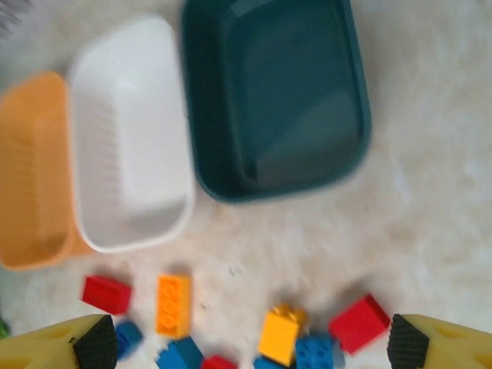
**Question:** If the red lego at (x=364, y=320) were moved halfway toward the yellow lego at (x=285, y=322), would it then be left of the yellow lego at (x=285, y=322) in the camera's view?
**Answer:** no

**Question:** Does nudging the red lego at (x=364, y=320) on its left side, as the camera sees it, move it farther or closer, relative to the blue brick at (x=179, y=361)?
**Answer:** farther

**Question:** In the camera's image, would moving the yellow lego at (x=285, y=322) straight to the left head it toward the blue brick at (x=179, y=361)?
**Answer:** yes

